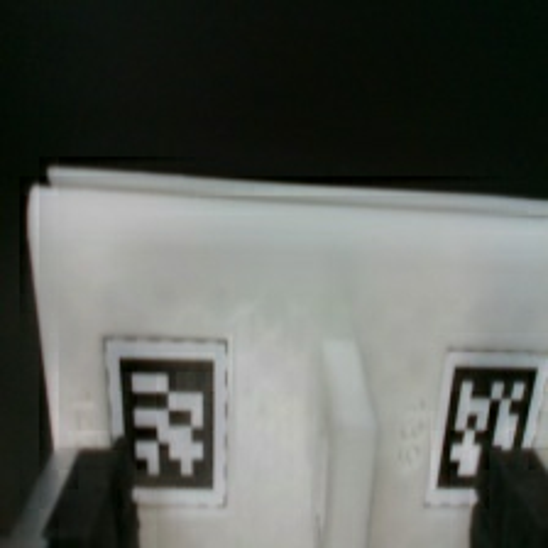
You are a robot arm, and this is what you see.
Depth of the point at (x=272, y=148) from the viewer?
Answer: 0.085 m
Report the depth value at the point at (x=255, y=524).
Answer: 0.094 m
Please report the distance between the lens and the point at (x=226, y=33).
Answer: 0.080 m
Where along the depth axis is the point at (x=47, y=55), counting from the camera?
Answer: 0.079 m
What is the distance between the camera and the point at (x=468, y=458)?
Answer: 0.093 m
